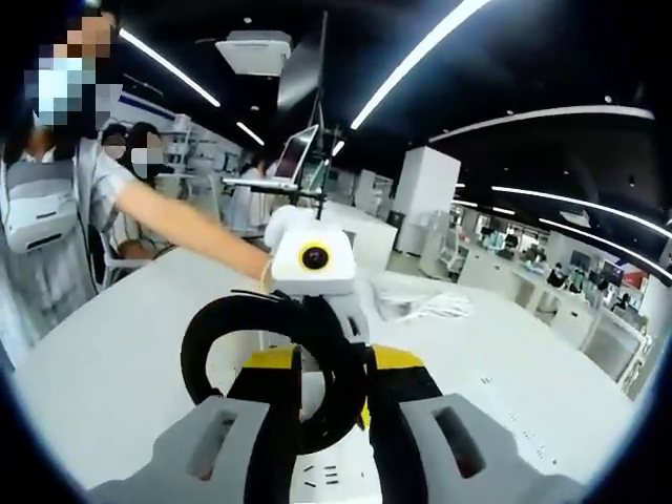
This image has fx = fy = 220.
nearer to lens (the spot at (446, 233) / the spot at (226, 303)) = The spot at (226, 303)
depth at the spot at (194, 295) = 0.295 m
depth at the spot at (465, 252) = 2.742 m
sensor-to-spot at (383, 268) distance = 2.199 m
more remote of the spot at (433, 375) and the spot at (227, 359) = The spot at (433, 375)
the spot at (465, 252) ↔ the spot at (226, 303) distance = 3.257 m
